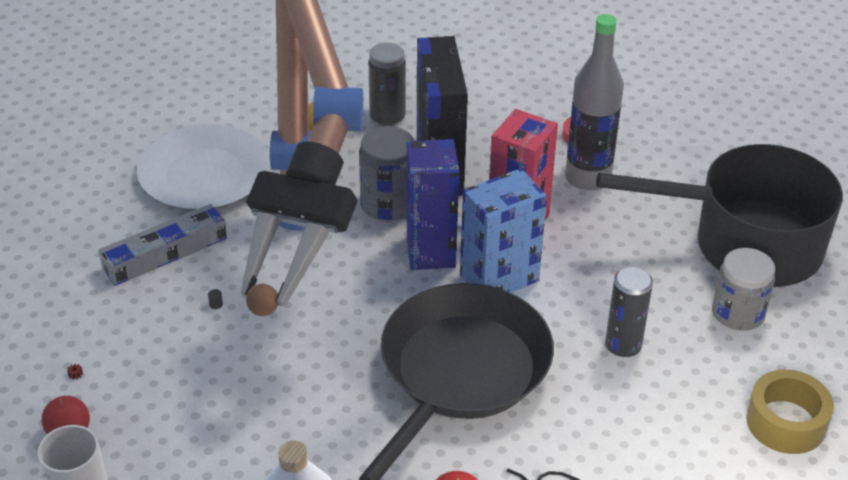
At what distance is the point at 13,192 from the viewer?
2.212 metres

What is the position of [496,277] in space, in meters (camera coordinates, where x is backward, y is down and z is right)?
(-2.017, 0.054, 0.105)

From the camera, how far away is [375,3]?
261.7 cm

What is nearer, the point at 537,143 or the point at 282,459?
the point at 282,459

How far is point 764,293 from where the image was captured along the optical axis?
1.953m

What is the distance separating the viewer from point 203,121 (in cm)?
235.0

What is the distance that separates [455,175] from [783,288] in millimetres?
527

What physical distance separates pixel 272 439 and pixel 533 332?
0.398 metres

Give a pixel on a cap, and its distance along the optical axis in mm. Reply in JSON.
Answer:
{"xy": [215, 299], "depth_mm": 2013}

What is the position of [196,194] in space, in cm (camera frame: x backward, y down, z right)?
(-220.7, -7.2, -36.1)

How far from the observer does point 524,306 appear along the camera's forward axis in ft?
6.498

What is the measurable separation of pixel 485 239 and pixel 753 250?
15.14 inches

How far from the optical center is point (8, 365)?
1943mm

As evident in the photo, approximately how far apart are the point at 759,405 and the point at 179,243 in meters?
0.873

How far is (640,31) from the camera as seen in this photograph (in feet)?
8.390

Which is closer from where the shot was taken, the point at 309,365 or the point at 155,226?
the point at 309,365

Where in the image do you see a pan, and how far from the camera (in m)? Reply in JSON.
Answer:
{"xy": [461, 357], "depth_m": 1.957}

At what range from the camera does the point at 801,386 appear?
1.879 m

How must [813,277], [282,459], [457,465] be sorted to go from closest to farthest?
[282,459] → [457,465] → [813,277]
